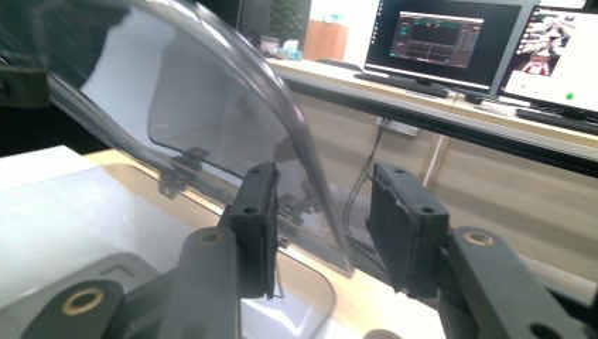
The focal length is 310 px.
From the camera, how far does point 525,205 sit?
3.758 ft

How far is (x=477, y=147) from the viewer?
116.9 centimetres

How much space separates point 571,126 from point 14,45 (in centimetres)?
149.7

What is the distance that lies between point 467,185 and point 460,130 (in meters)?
0.478

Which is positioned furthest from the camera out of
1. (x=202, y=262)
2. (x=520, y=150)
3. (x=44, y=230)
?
(x=520, y=150)

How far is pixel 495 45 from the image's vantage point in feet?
4.262

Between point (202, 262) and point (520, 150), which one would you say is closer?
point (202, 262)

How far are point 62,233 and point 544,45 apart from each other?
5.274ft

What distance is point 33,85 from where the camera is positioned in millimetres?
186

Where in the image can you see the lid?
(209, 91)

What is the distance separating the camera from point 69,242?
0.264 meters

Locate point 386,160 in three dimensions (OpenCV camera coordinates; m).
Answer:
(0.381, -0.040, 1.338)

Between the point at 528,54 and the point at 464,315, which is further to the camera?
the point at 528,54

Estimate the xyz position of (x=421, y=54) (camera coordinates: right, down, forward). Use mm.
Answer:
(589, -553, 1467)

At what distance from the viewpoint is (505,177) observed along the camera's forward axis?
1.150 metres

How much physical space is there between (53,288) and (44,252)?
0.115ft

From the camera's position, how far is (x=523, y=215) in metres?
1.159

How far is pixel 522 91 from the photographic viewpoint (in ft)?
4.223
